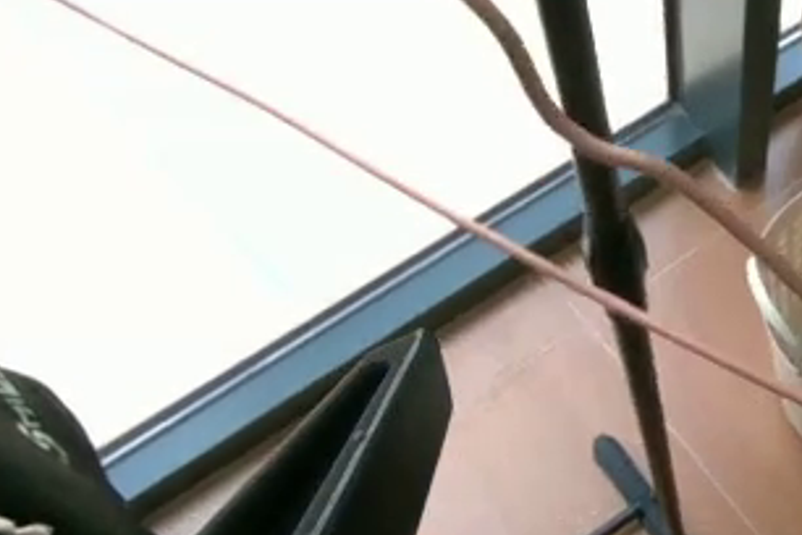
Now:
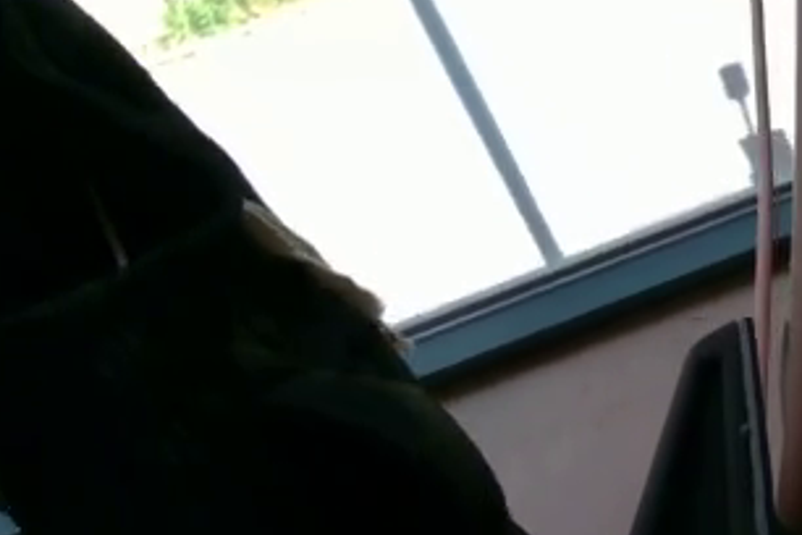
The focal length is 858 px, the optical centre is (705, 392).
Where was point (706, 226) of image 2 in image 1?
[431, 257]
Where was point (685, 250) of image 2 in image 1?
[414, 286]
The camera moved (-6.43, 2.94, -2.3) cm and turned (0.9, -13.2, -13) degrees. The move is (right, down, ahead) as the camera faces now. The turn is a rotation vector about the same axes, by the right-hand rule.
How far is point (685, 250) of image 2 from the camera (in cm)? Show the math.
In image 1: (414, 286)
Lens distortion: small
Corrected for the turn = (414, 286) rotated by (-0.9, 13.2, 13) degrees = (648, 266)
Disparity in x = 648 - 685 = -37 px
Pixels from centre = 648 - 705 = -57 px
Depth = (focal length * move right - pixels from centre * move ahead) / disparity = (858 * (-6.43) - (-57) * (-2.3)) / (-37) = (-5516.94 - 131.1) / (-37) = -5648.04 / (-37) = 152.6 cm
